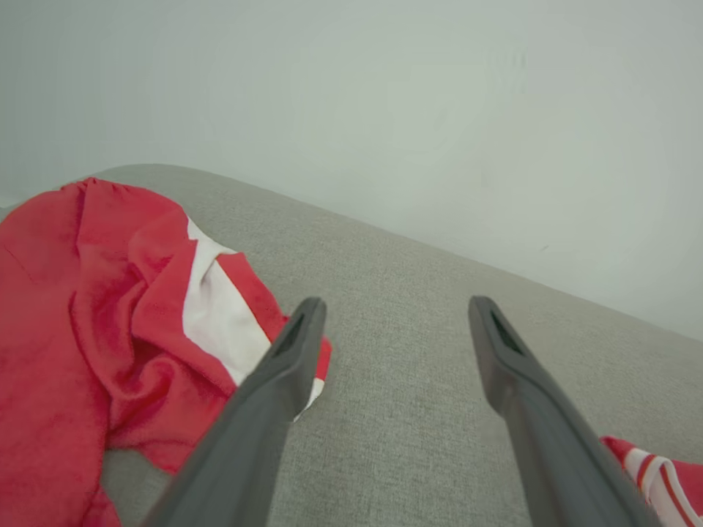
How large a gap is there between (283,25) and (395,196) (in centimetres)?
29.8

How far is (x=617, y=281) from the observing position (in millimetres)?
629

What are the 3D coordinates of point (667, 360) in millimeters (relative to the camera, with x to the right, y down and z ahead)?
(344, 107, 360)

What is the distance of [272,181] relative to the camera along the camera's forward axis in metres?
0.623

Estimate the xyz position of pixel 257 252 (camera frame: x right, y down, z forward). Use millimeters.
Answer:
(-78, -9, 313)

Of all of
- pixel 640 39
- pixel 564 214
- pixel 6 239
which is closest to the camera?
pixel 6 239

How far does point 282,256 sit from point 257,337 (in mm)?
127

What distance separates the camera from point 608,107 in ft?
1.621

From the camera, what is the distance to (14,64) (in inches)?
23.17

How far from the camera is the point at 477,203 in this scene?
59.2 cm

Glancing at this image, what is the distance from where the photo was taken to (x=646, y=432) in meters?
0.249

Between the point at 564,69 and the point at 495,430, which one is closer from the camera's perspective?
the point at 495,430

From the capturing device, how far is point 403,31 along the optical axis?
1.602ft

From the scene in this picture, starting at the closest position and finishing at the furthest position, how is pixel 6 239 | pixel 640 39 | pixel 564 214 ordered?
pixel 6 239
pixel 640 39
pixel 564 214

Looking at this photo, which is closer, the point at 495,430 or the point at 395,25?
the point at 495,430

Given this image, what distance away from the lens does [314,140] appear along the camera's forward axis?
57.9 cm

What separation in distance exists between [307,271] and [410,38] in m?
0.390

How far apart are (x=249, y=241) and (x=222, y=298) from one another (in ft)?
0.433

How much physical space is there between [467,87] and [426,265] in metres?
0.307

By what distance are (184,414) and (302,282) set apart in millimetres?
140

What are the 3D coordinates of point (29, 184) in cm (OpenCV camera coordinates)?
(-58.6, -14.4, 69.2)

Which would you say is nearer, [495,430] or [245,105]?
[495,430]

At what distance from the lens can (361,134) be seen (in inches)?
22.20
